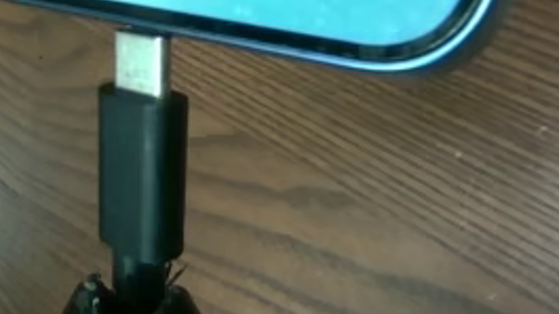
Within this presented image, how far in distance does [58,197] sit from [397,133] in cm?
15.5

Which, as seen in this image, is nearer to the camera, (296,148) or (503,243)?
(503,243)

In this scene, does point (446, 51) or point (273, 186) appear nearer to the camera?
point (446, 51)

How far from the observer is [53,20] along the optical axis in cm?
31.6

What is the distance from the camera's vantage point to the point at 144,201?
8.5 centimetres

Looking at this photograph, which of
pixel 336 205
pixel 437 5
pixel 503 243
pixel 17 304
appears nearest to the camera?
pixel 437 5

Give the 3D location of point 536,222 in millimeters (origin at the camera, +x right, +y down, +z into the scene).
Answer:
(71, 17, 214)

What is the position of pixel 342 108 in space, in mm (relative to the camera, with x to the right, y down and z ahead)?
(21, -17, 244)

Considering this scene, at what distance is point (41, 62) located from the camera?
316mm

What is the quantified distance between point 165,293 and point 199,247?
179mm

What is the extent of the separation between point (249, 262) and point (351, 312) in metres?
0.040

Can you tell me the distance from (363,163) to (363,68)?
0.176 m

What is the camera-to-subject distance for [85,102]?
300 mm

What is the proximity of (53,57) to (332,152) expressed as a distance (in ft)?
0.490

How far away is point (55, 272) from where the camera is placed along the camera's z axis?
297mm

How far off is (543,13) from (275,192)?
104mm

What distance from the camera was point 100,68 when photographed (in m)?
0.298

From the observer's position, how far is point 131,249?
0.087 metres

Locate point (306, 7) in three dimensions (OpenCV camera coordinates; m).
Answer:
(0.003, -0.014, 0.065)

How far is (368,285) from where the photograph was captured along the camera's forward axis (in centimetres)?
23.4

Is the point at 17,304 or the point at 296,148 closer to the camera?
the point at 296,148

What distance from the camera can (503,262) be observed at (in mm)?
217

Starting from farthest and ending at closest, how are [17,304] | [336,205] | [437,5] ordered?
[17,304] → [336,205] → [437,5]
